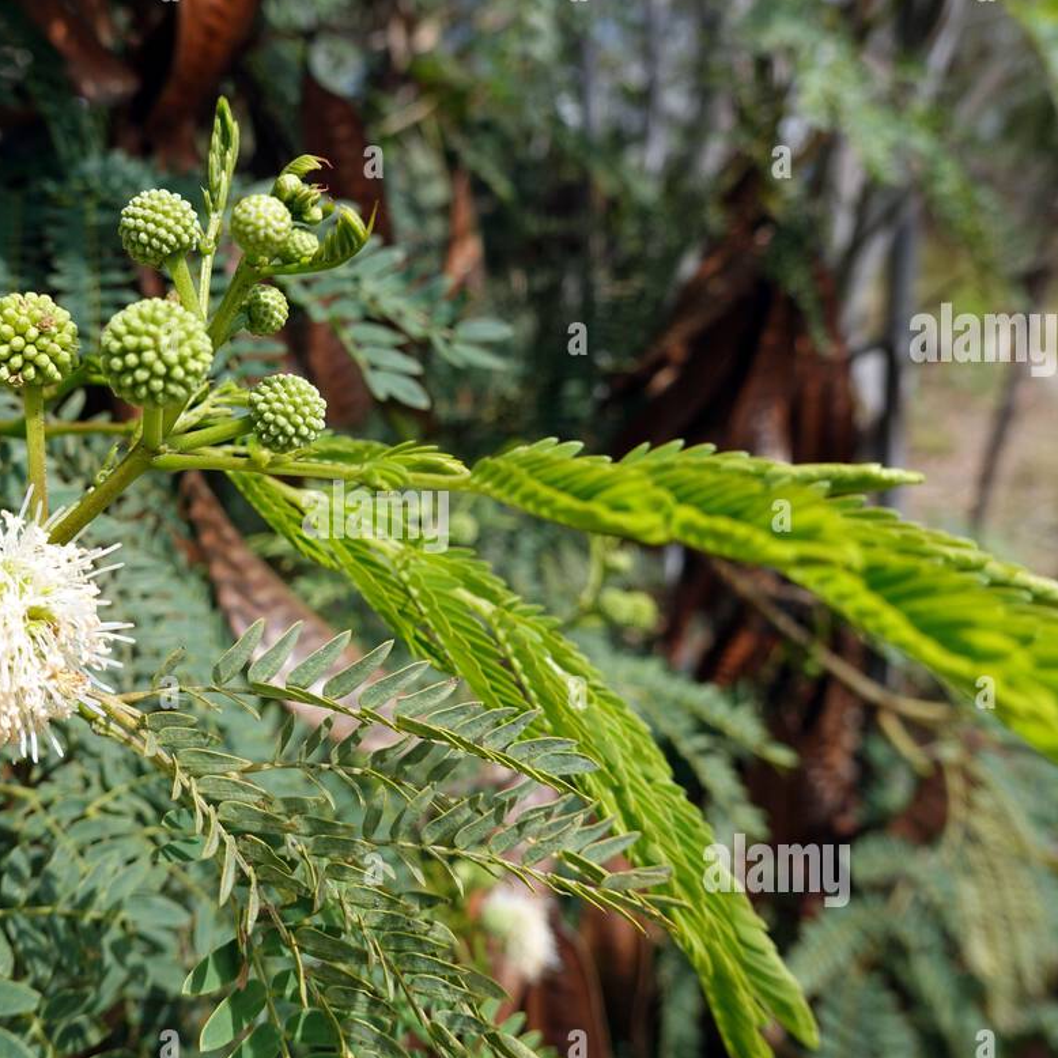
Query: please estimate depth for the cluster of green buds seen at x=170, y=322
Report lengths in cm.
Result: 9.4
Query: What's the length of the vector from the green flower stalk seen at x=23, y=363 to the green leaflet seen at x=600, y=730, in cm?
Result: 5.3
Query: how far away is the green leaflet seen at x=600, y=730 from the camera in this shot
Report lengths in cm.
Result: 10.4
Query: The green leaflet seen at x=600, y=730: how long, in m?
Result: 0.064
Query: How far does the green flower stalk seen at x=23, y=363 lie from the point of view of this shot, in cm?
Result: 9.9
